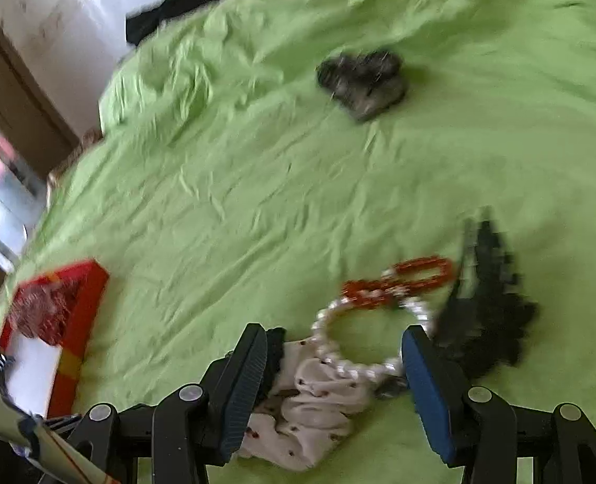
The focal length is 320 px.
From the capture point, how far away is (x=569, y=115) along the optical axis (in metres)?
0.196

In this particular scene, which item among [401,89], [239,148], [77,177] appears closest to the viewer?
[401,89]

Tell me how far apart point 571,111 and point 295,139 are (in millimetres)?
287

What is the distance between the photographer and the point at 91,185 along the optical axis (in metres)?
0.524

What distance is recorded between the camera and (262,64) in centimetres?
41.1

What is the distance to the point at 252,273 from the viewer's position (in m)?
0.240

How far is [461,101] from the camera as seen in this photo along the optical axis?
0.266 m

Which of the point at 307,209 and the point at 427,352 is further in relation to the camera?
the point at 307,209

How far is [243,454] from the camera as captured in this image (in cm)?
15.2

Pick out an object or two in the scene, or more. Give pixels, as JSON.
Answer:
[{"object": "pearl bracelet", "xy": [339, 347]}]

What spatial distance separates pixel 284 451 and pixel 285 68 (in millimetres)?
441

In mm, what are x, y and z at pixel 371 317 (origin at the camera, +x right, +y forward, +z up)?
(43, 183, -45)

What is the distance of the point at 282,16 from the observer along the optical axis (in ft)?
1.230

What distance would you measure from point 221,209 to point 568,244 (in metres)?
0.292

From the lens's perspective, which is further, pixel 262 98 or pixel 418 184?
pixel 262 98

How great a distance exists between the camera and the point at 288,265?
0.230m

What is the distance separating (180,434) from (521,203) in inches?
8.86

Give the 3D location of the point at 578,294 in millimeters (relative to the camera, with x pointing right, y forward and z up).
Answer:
(155, 127, -29)
